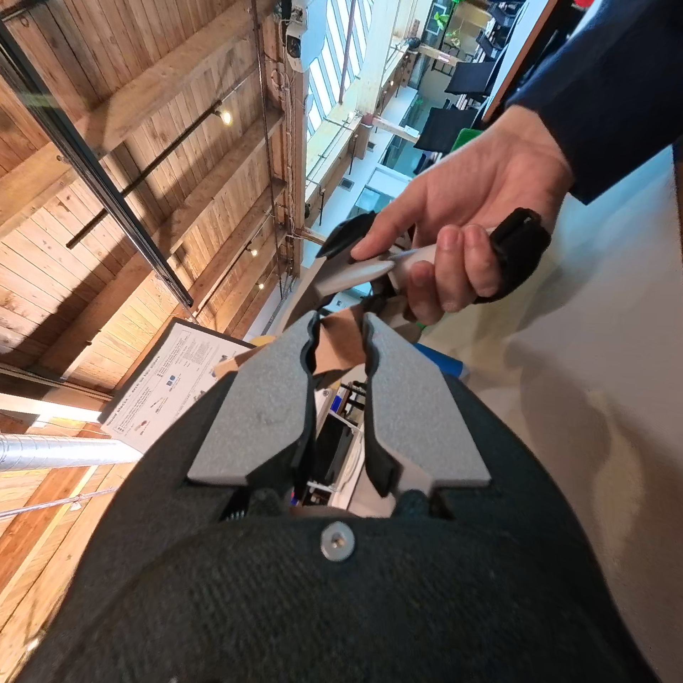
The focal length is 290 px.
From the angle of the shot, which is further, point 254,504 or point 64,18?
point 64,18

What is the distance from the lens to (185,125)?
315.8 cm

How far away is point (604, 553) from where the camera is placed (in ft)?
0.384

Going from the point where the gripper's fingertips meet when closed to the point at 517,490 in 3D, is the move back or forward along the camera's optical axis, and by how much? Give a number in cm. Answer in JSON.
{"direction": "back", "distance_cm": 9.1}

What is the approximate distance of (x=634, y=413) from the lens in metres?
0.129

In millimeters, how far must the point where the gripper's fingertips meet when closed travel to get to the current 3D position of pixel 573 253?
198

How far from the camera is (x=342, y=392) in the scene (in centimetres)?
262.4

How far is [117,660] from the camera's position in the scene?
0.124ft

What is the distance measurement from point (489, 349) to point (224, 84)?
4.637 meters

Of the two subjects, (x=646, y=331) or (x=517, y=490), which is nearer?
(x=517, y=490)

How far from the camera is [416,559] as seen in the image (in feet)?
0.156

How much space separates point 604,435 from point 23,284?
139.50 inches

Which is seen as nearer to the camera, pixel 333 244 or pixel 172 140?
pixel 333 244

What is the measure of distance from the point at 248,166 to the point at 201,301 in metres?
2.299

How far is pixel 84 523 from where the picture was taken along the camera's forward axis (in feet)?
13.741

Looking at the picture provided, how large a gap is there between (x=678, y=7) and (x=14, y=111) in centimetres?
314.3

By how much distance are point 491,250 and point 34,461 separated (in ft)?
10.787

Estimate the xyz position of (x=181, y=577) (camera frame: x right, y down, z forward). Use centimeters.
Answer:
(-2.5, 3.7, 4.5)

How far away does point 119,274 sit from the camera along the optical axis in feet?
10.290

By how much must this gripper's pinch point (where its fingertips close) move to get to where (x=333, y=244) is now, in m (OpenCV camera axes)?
(-0.005, -0.052, 0.044)

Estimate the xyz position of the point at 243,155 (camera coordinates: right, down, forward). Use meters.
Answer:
(-1.379, -2.610, 4.032)

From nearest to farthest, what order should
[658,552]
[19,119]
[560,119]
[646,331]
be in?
1. [658,552]
2. [646,331]
3. [560,119]
4. [19,119]

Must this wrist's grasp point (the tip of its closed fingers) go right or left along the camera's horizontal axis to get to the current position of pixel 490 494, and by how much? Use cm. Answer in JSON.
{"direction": "right", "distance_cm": 3.2}

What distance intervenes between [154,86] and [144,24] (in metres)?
0.428

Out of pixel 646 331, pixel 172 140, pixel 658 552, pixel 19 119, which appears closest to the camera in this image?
pixel 658 552

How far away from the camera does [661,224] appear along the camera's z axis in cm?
15.7

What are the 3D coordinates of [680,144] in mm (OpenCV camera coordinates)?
(202, -117, 170)
